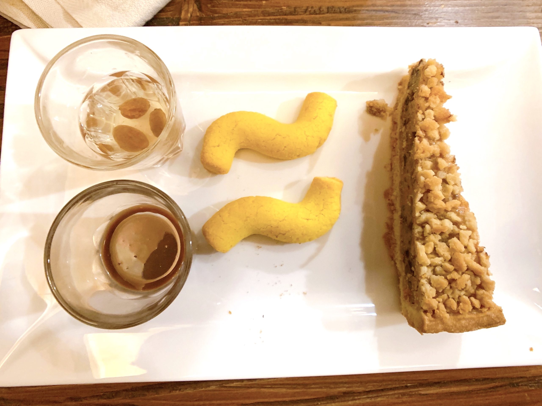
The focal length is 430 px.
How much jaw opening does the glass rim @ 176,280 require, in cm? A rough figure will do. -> around 6 cm
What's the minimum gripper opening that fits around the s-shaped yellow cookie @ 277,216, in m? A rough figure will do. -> around 0.02 m
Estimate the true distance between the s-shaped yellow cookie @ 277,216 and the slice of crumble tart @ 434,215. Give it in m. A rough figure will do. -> around 0.07 m
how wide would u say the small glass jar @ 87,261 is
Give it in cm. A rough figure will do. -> around 6 cm
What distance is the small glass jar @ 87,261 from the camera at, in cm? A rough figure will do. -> around 18 cm
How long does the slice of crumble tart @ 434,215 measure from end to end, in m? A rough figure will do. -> around 0.12 m
